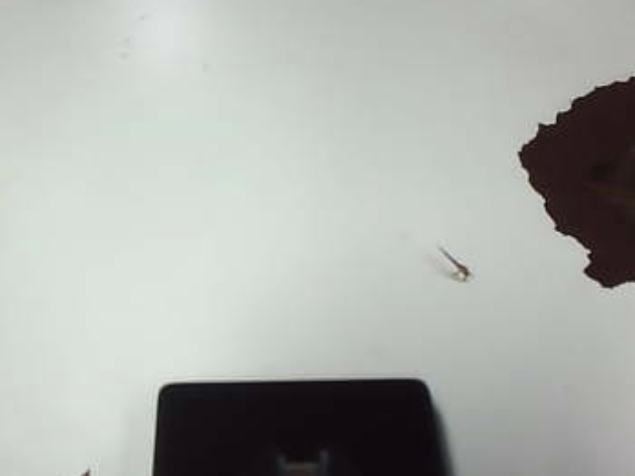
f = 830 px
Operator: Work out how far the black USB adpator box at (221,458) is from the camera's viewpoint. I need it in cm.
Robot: About 15.3 cm
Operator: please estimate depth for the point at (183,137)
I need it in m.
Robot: About 0.213 m
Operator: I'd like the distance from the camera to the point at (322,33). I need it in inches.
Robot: About 9.5 in
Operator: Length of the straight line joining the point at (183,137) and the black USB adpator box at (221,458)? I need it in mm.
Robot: About 91 mm
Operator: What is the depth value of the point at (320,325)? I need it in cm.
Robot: About 17.9 cm
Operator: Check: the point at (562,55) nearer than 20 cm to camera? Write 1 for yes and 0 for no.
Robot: 0
